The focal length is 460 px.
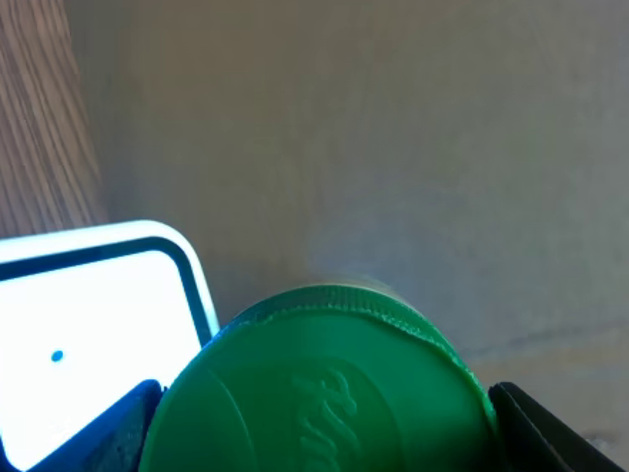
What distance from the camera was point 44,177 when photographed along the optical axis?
25.6 centimetres

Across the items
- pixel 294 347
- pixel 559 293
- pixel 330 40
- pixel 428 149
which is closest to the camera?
pixel 294 347

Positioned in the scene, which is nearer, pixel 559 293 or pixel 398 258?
pixel 559 293

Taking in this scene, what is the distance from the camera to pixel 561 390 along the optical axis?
19.7 cm

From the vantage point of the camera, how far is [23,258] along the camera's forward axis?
15.8cm

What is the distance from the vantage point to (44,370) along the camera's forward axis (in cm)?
15.5

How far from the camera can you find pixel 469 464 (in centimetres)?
7.8

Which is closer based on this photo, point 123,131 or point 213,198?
point 213,198

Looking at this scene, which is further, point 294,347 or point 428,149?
point 428,149

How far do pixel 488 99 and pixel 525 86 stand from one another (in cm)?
1.7

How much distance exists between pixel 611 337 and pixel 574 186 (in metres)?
0.067

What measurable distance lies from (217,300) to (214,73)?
0.449ft

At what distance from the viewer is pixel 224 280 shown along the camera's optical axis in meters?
0.273

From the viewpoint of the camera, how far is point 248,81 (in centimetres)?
27.4

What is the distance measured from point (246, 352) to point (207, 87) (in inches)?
9.52

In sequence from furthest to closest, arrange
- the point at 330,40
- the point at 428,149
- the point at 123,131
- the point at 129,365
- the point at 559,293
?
the point at 123,131, the point at 330,40, the point at 428,149, the point at 559,293, the point at 129,365

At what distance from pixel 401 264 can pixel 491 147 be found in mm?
70

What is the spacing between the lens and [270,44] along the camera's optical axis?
0.269 meters

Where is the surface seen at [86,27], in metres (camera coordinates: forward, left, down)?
(0.316, 0.152, -0.139)

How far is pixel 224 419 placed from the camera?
8.0cm

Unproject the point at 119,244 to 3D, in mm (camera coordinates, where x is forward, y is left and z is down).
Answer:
(182, 75, 3)

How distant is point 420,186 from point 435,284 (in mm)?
49

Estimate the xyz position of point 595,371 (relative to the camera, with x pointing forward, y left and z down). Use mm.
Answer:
(191, -121, 58)
